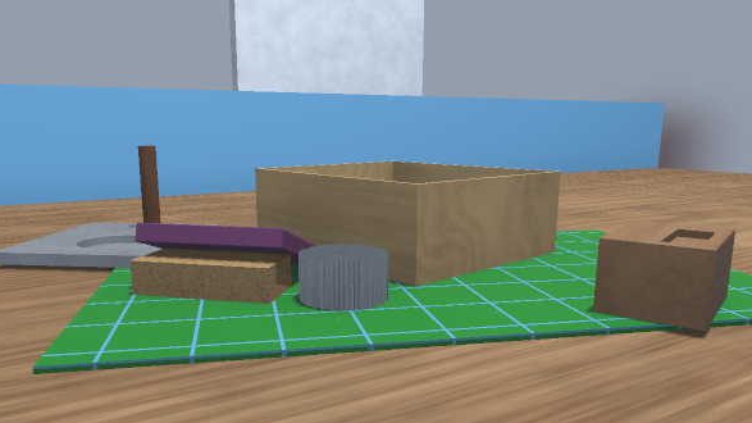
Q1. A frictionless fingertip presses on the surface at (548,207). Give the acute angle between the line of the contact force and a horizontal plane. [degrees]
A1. 0

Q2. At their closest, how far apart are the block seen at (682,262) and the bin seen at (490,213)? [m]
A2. 0.073

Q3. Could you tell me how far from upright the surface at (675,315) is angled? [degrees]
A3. 0

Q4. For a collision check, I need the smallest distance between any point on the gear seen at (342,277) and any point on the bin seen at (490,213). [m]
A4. 0.022

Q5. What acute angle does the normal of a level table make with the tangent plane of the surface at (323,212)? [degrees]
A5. 0

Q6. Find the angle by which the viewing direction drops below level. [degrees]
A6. 8

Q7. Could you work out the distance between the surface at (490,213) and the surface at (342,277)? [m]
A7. 0.123

